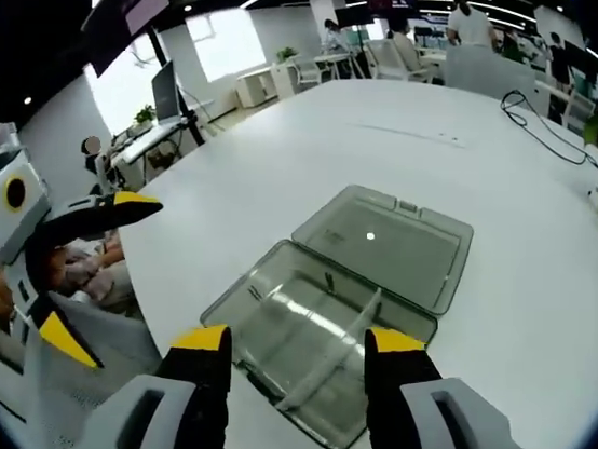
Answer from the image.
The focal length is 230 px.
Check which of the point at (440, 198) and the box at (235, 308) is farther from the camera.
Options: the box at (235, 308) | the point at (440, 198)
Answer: the point at (440, 198)
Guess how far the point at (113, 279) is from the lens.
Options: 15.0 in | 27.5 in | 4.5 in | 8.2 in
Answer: 27.5 in
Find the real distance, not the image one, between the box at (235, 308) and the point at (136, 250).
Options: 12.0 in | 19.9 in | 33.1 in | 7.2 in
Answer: 12.0 in
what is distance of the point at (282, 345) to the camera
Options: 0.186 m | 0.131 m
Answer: 0.186 m
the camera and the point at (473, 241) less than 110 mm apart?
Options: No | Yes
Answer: No
